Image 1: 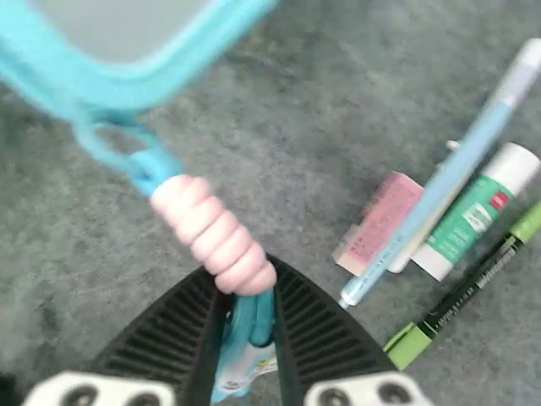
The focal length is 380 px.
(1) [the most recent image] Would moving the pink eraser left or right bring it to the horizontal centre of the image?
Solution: left
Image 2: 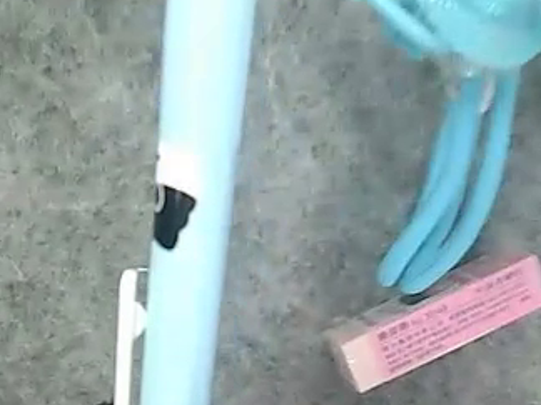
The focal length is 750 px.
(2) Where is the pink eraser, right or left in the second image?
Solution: right
